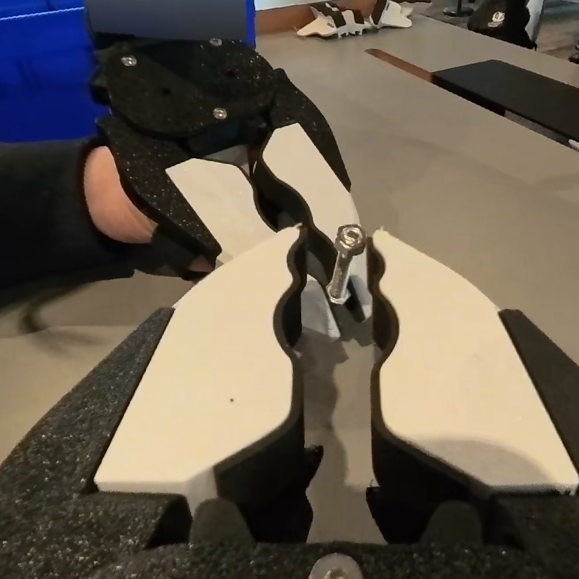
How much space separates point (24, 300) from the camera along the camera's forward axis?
0.26 meters

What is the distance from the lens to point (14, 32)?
320 mm

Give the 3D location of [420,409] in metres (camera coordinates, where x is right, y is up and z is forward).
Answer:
(0.021, -0.019, 0.072)

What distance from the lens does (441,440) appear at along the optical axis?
0.219 feet

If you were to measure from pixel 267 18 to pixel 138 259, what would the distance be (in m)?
0.53

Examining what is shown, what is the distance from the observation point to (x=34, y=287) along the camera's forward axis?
0.27 m

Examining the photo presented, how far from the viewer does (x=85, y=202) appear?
9.58 inches

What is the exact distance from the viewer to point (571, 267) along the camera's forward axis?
0.24 m

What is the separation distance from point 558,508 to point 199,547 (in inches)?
1.79

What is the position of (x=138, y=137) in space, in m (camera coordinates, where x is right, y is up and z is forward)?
(-0.058, 0.061, 0.184)

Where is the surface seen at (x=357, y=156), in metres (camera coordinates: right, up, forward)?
(0.056, 0.107, 0.355)

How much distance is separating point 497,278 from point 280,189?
0.13 metres

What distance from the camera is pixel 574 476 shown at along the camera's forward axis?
0.198 ft

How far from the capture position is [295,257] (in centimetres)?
11.5

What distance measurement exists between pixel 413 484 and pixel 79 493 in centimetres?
4.7

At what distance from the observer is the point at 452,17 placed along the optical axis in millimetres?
3302
